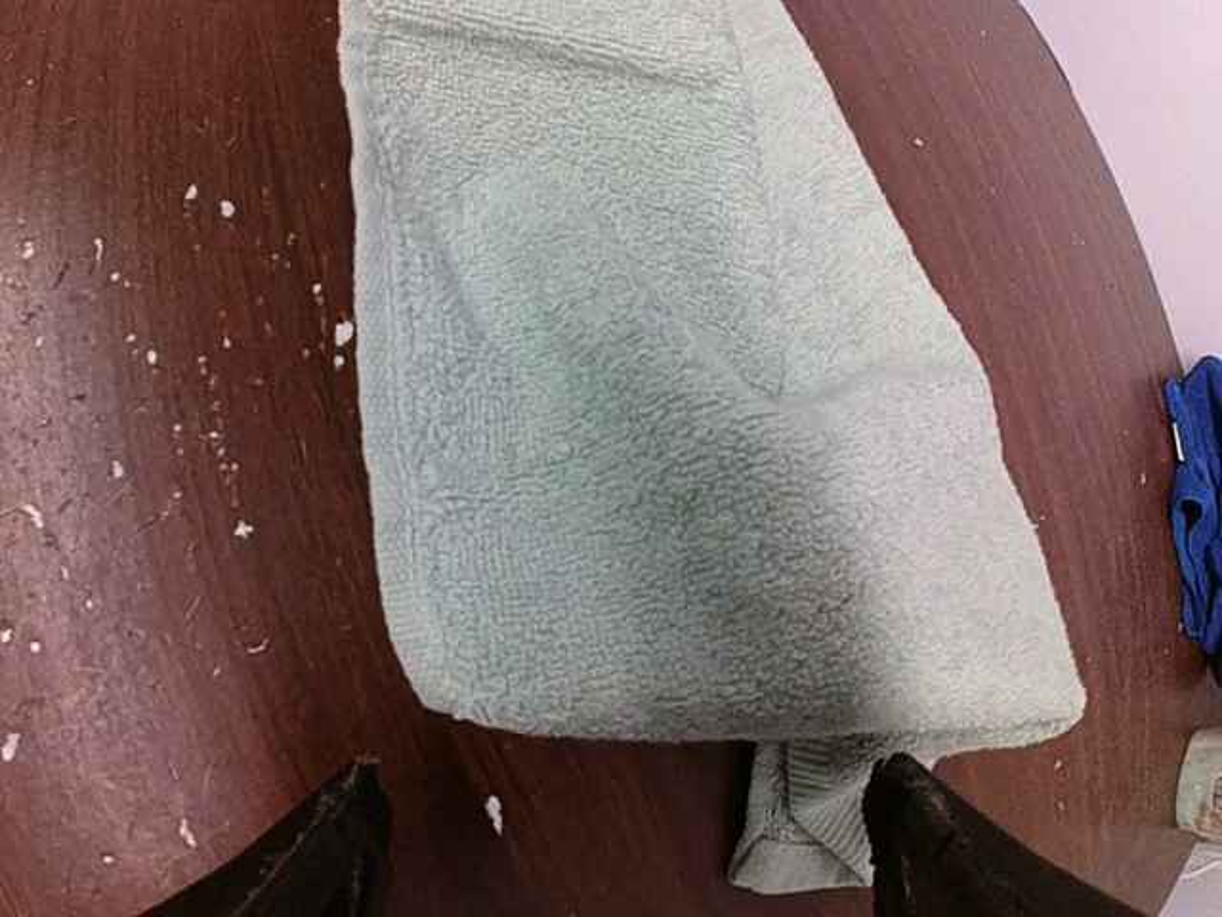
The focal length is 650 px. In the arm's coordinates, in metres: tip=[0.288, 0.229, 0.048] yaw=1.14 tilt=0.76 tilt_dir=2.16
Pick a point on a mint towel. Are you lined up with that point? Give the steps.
Mint towel: pixel (694, 491)
Spot straight below the gripper: (549, 751)
Offset right in the picture: about 0.019 m
Offset up in the picture: about 0.053 m
Picture right, in the arm's axes = (cos(yaw), sin(yaw)) = (cos(1.14), sin(1.14)) = (0.418, 0.909)
Picture up, in the arm's axes = (-sin(yaw), cos(yaw)) = (-0.909, 0.418)
Move = offset right * picture right + offset up * picture up = 0.019 * (0.418, 0.909) + 0.053 * (-0.909, 0.418) = (-0.040, 0.039) m
Goal = tip + move = (0.288, 0.229) + (-0.040, 0.039) = (0.248, 0.268) m
Length of the move = sqrt((-0.040)^2 + 0.039^2) = 0.056 m
Lined up (within 0.02 m)? 0.056 >= 0.02, so no
